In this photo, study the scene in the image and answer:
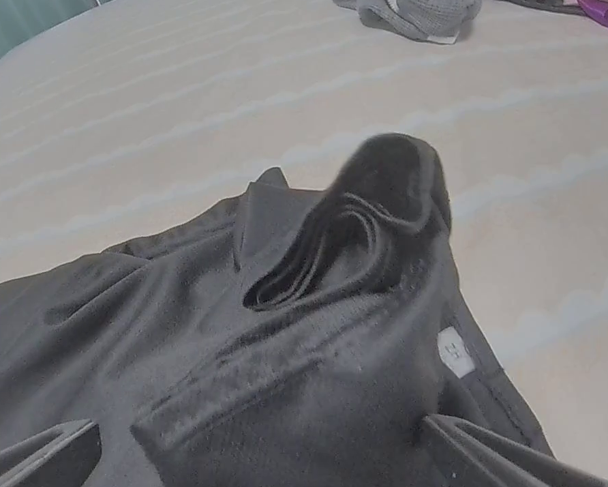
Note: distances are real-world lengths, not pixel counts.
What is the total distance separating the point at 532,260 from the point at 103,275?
21.2 cm

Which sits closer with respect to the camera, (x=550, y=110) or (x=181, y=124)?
(x=550, y=110)

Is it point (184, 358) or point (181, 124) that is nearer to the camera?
point (184, 358)

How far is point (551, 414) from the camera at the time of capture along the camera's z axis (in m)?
0.12

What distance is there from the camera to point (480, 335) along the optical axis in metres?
0.14

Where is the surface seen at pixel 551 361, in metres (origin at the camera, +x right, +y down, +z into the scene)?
(0.105, 0.048, 0.131)

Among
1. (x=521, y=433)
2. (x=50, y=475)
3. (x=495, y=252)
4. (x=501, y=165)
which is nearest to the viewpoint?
(x=50, y=475)

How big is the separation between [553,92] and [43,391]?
0.38 m

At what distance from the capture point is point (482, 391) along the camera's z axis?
12.4 centimetres

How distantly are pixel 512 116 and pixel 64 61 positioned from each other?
2.394 feet

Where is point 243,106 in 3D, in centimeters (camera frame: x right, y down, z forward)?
(-4.8, -11.4, 28.0)

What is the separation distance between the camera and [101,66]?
44.5cm

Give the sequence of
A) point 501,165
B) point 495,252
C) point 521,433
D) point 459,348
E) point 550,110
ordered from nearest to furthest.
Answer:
point 521,433
point 459,348
point 495,252
point 501,165
point 550,110

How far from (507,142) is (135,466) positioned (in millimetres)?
261

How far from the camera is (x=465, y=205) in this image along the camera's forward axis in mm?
186

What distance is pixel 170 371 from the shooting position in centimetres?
13.1

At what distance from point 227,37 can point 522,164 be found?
1.189 feet

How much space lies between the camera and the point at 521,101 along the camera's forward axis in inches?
9.20

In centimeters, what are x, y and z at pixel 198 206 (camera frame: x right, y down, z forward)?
(-6.5, -2.3, 21.3)

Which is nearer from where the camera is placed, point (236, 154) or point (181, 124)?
point (236, 154)

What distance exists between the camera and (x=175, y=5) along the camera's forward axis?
1.946 ft

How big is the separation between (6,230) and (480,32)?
0.48 m

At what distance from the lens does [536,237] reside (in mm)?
167
